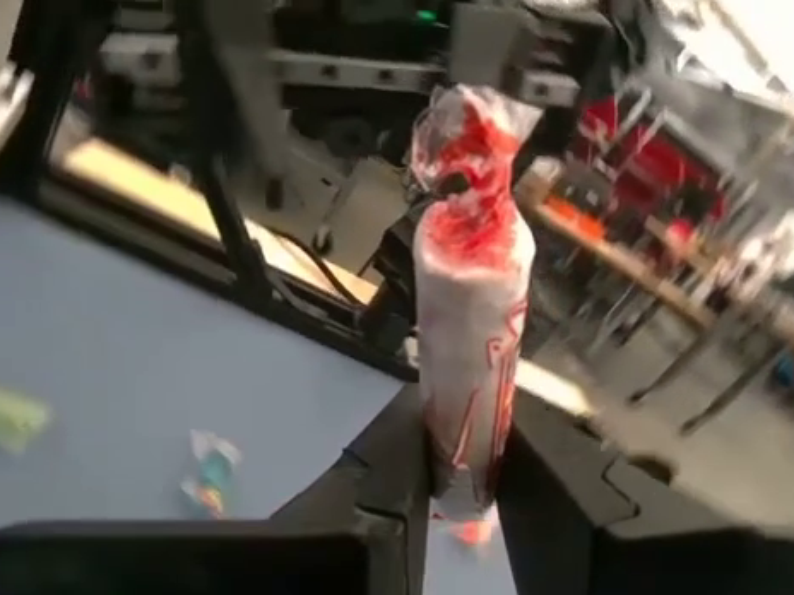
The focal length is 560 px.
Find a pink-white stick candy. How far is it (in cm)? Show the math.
Location: (469, 291)
Opposite edges: (416, 312), (525, 316)
Size in the image = sqrt((525 - 416)^2 + (316 - 312)^2) = 109 px
True size ≈ 1.3 cm
Depth = focal length * true size / size in the image = 560 * 1.3 / 109 = 6.7 cm
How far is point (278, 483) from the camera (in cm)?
38.6
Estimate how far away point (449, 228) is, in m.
0.061
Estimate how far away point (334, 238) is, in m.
2.706
